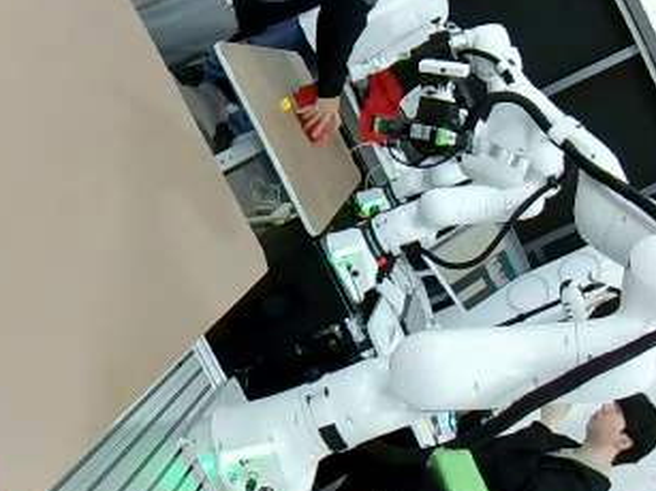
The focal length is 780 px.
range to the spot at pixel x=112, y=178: 86.2cm.
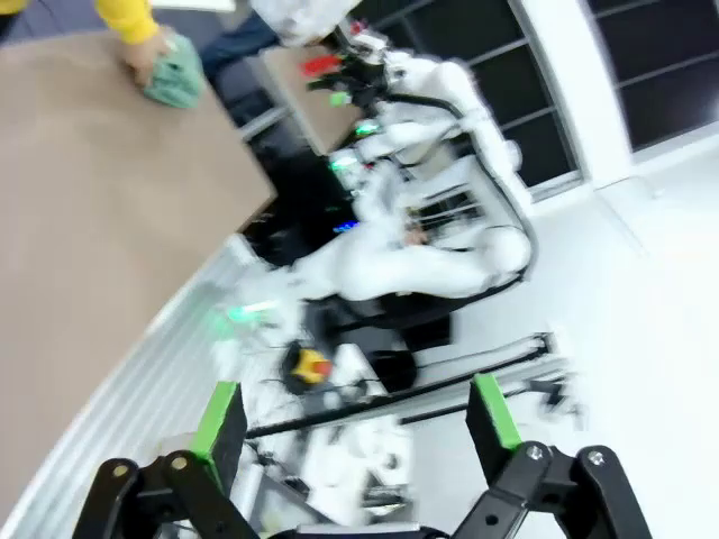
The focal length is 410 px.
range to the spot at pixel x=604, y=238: 322.0cm.
